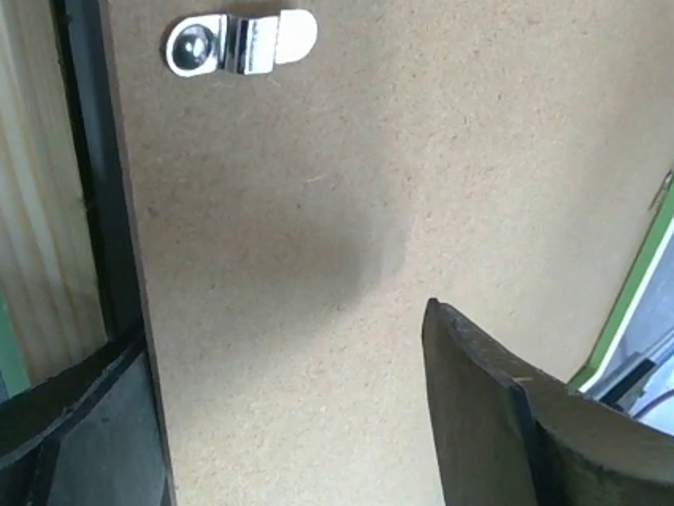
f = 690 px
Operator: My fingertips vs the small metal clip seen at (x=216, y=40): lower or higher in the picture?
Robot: Lower.
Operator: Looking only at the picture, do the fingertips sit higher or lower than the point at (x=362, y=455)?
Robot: Higher.
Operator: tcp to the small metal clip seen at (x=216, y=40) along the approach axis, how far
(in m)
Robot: 0.006 m.
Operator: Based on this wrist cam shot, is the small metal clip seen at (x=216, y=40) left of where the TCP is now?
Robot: Yes.
